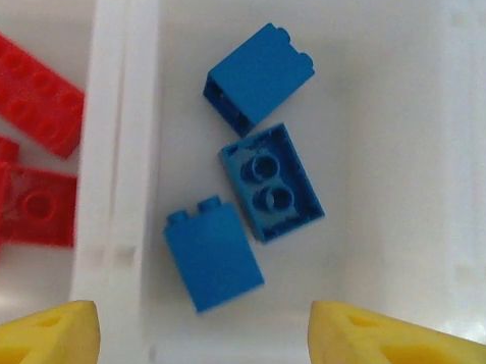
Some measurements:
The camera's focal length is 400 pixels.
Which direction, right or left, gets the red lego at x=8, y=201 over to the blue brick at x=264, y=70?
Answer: right
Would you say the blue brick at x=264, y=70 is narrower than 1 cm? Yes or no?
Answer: no
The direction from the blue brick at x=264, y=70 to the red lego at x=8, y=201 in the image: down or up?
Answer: down
